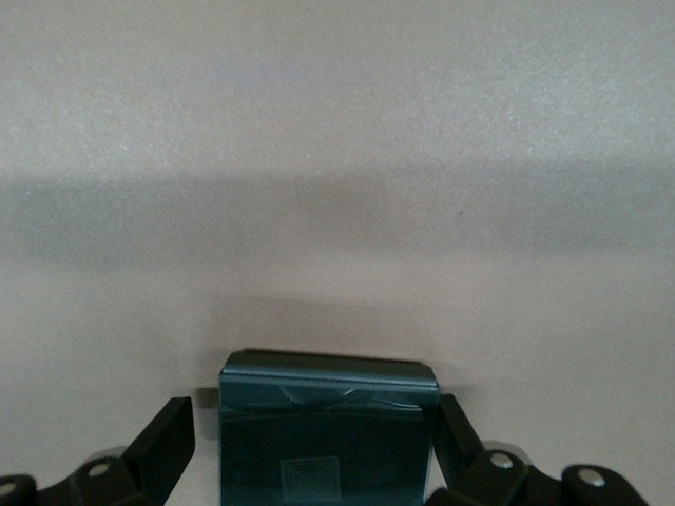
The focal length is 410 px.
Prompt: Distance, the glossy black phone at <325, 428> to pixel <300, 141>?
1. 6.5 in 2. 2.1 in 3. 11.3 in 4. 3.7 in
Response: 4

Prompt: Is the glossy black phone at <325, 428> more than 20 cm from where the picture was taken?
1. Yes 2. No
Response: 2

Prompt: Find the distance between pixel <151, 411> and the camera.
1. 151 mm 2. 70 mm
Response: 1

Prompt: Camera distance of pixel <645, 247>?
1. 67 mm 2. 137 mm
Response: 2

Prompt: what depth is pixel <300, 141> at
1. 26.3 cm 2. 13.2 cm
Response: 2

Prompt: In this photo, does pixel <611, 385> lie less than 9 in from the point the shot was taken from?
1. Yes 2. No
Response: 1

